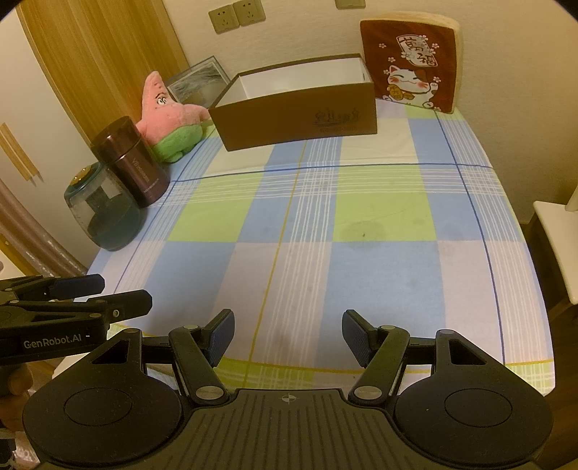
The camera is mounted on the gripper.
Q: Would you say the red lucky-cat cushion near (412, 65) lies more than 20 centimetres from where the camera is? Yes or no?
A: yes
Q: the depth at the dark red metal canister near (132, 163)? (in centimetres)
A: Roughly 47.1 centimetres.
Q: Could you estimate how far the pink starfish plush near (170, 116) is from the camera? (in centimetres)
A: Estimated at 55.1 centimetres.
